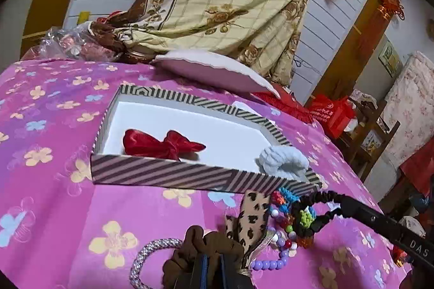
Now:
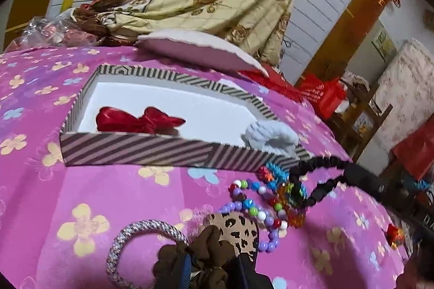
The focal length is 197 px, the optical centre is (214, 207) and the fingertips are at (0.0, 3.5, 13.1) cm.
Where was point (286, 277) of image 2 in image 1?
out of view
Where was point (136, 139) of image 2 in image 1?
[162, 164]
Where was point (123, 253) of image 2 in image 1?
[144, 263]
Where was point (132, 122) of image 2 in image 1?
[156, 146]
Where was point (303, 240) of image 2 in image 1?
[311, 259]
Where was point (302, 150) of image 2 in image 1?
[312, 173]
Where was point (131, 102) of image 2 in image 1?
[152, 124]
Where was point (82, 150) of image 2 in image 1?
[111, 171]
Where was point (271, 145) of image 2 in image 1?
[283, 169]
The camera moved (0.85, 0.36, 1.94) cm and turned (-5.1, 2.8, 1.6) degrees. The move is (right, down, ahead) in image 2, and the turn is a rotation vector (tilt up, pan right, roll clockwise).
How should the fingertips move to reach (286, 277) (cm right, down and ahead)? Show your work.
Same point in image 1: out of view, so can't triangulate
Estimated depth ≈ 17.1 cm
Right of the camera ≈ 6.8 cm
Down from the camera ≈ 6.6 cm
Offset = (right, down, depth) − fingertips = (6.8, 6.6, 17.1) − (0.0, 3.5, 13.1) = (6.8, 3.1, 4.0) cm
Would closing now pinch that exact spot? no
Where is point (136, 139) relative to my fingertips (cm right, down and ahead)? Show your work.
Same point in image 1: (162, 164)
Lens distortion: too large to triangulate
Estimated depth ≈ 15.2 cm
Right of the camera ≈ -6.7 cm
Down from the camera ≈ -5.9 cm
Offset = (right, down, depth) − fingertips = (-6.7, -5.9, 15.2) − (0.0, 3.5, 13.1) = (-6.7, -9.4, 2.1) cm
Would closing now pinch that exact spot? no
